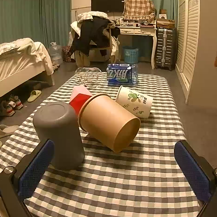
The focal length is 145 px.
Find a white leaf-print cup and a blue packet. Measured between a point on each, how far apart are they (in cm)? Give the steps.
White leaf-print cup: at (135, 101), depth ≈ 31.3 cm
Blue packet: at (122, 77), depth ≈ 49.5 cm
Offset across the image ≈ 8.2 cm
Depth offset = 49.5 − 31.3 = 18.2 cm
Total distance = √(offset across the image² + depth offset²) = √(8.2² + 18.2²) = 20.0 cm
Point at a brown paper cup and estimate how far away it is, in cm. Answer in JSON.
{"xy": [110, 122], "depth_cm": 22.7}
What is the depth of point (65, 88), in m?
0.48
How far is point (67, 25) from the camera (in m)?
2.91
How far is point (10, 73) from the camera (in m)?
1.09
